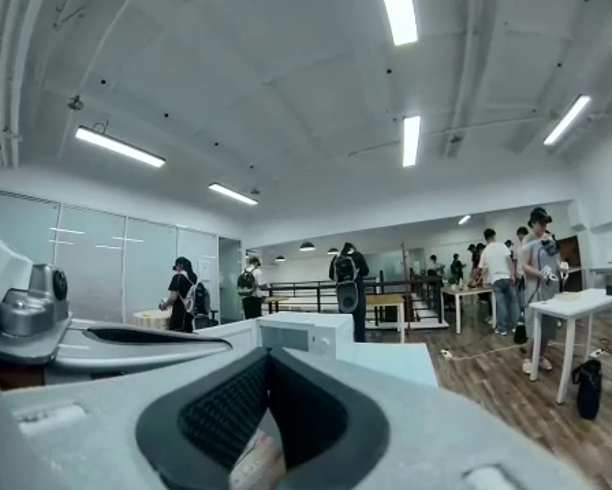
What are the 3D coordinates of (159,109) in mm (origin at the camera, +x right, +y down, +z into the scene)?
(-2037, -1989, 2177)

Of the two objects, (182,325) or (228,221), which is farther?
(228,221)

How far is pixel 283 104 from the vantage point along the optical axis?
2.646m

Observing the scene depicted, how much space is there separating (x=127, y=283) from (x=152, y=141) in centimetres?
245.9

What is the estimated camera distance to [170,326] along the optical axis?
7.740ft

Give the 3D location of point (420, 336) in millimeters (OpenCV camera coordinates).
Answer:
(2057, 1593, 3353)

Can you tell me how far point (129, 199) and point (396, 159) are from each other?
17.253ft

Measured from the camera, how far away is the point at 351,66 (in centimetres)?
208.5

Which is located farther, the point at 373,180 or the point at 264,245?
the point at 264,245

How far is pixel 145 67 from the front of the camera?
1497 mm

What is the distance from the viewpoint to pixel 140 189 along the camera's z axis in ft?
9.572

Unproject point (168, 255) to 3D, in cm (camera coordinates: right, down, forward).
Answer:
(-259.0, 21.4, 336.9)

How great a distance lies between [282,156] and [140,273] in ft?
11.489

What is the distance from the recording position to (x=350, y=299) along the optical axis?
2.748 m

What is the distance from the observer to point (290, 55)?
1.870 meters

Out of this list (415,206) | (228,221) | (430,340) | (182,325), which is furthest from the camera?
(228,221)

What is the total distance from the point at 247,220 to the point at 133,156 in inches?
143.44

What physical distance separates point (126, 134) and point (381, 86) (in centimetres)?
394.1

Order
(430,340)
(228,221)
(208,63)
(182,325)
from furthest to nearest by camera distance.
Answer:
(228,221) → (430,340) → (182,325) → (208,63)

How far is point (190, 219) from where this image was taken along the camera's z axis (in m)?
3.948

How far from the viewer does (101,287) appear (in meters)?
2.175

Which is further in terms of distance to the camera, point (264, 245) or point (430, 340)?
point (264, 245)

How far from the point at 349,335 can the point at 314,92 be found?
295.6cm
